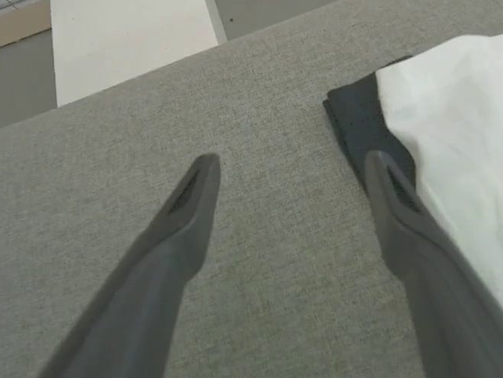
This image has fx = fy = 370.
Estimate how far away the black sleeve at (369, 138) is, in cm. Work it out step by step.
Actual size ≈ 2.2 cm
Opposite edges: (342, 151), (389, 130)
Size in pixels = sqrt((389 - 342)^2 + (151 - 130)^2) = 51 px
Depth = focal length * actual size / size in pixels = 370 * 2.2 / 51 = 16.0 cm
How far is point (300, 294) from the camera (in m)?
0.144
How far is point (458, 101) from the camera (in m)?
0.161
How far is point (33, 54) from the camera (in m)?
0.708
